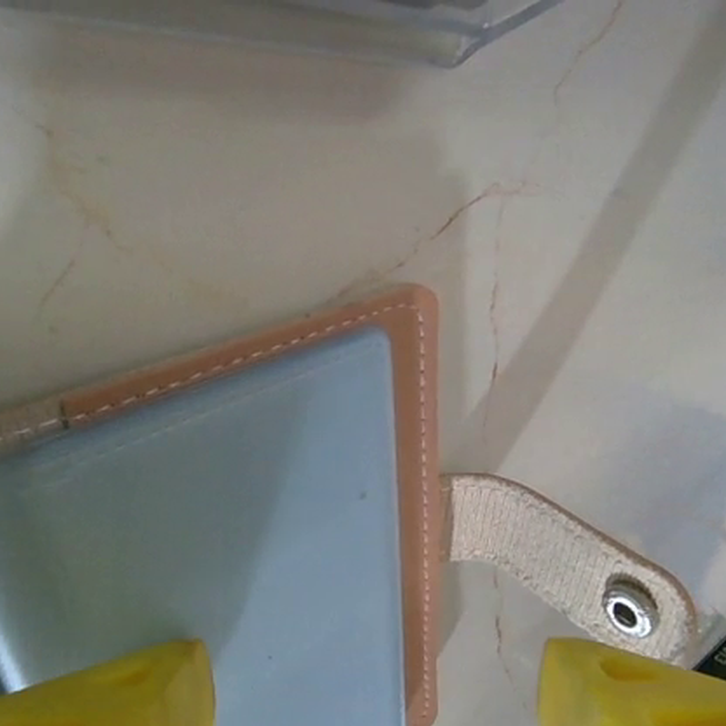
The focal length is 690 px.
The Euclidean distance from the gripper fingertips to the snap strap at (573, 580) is 1.9 inches.
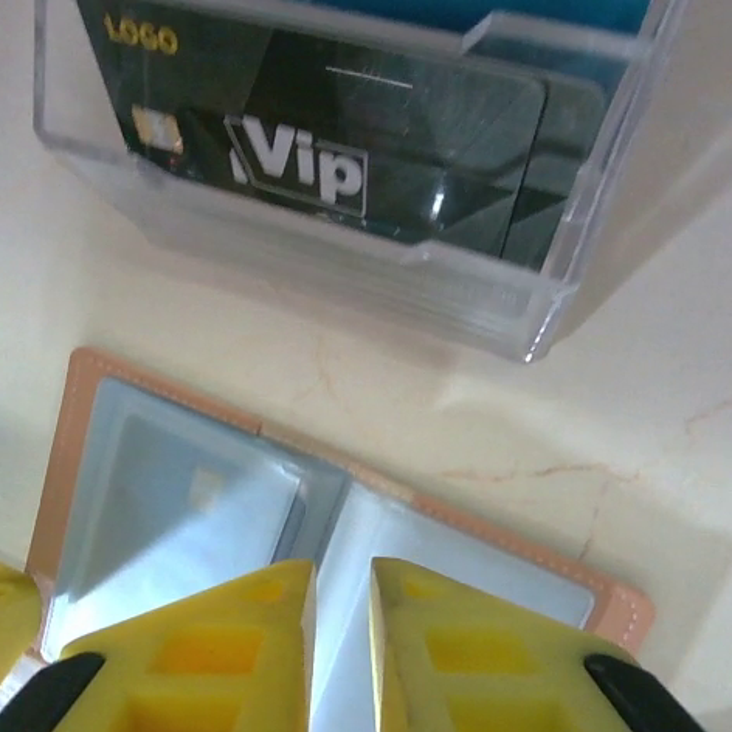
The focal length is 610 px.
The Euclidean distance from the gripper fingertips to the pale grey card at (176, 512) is 3.1 inches.
